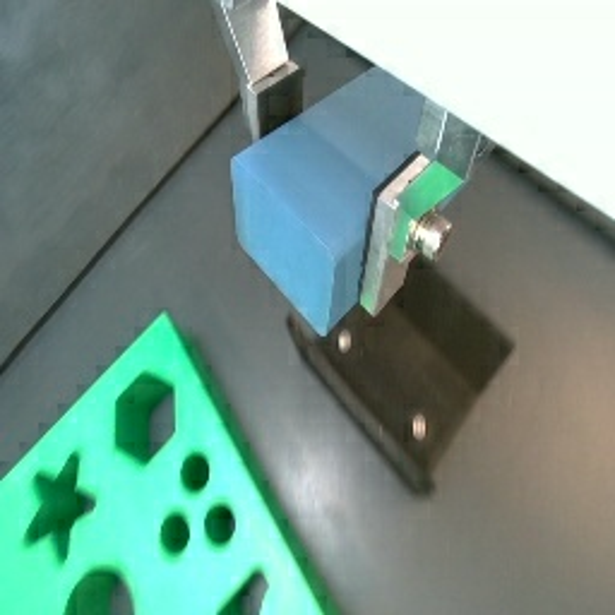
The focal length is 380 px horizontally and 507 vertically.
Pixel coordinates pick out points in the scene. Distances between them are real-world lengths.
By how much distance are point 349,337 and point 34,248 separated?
299 millimetres

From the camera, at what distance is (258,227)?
13.8cm

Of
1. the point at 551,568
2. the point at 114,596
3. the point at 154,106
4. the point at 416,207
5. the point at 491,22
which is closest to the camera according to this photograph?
the point at 491,22

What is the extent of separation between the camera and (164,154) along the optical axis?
1.255 feet

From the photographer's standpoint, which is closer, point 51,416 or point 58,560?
point 58,560

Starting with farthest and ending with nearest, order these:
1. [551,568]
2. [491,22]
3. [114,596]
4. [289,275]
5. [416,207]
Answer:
[114,596] > [551,568] > [289,275] > [416,207] > [491,22]

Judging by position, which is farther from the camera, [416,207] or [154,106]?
[154,106]

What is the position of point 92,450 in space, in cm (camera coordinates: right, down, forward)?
(-15.3, 7.7, 27.4)

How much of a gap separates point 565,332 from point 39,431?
1.486ft

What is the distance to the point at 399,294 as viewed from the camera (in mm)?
306

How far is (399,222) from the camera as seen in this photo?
0.356 ft

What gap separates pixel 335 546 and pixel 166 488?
0.126 metres

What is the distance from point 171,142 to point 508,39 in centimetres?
37.4

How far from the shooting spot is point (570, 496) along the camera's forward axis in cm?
26.3

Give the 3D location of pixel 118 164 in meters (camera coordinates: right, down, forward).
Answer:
(-0.178, -0.107, 0.367)

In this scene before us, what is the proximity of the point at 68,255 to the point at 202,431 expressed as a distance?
213 millimetres

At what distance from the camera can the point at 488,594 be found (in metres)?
0.255

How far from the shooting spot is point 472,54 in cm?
6.6

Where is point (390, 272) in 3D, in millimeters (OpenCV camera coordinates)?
(30, -9, 126)

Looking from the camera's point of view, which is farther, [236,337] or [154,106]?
[154,106]

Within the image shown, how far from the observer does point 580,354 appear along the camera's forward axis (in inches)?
11.28

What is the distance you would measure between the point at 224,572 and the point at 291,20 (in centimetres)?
40.4

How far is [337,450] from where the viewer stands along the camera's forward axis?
0.970 ft
